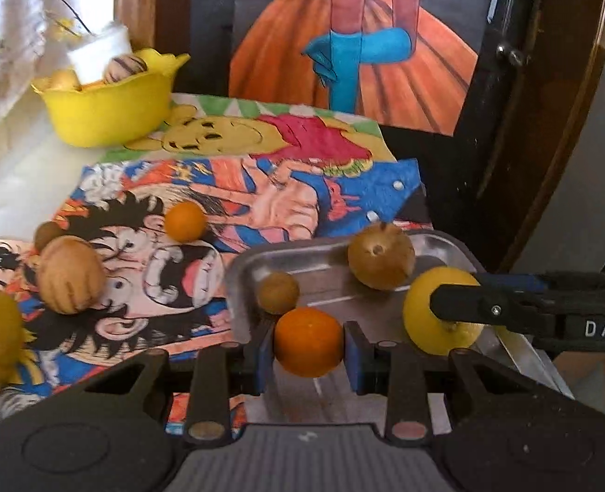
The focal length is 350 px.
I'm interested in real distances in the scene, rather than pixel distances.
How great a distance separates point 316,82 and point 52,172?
59.8 cm

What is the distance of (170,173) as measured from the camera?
32.7 cm

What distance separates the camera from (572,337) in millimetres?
100

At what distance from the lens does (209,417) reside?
64 millimetres

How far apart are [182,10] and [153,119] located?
1.162 ft

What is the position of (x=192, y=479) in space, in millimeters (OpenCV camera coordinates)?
(-18, 38, 45)

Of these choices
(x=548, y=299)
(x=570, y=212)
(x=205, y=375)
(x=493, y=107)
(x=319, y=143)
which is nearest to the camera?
(x=205, y=375)

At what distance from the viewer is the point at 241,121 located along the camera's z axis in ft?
1.58

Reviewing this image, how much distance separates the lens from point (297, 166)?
340 mm

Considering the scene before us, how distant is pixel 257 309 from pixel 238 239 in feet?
0.26

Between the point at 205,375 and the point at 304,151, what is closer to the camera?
the point at 205,375

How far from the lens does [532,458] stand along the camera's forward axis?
4.1 cm

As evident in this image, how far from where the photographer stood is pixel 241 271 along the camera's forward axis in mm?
238

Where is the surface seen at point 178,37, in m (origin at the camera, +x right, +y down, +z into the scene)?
(-0.253, -0.424, 0.577)

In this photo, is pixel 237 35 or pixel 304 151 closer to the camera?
pixel 304 151

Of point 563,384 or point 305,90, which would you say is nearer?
point 563,384

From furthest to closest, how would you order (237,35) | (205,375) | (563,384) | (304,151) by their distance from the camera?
(237,35)
(304,151)
(563,384)
(205,375)

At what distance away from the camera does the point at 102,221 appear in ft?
0.92

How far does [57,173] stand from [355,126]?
1.428ft

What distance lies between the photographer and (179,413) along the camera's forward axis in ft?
0.54

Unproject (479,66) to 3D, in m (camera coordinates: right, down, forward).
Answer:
(0.450, -0.460, 0.713)

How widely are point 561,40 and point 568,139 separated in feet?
0.82

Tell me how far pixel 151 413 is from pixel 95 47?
0.41 metres
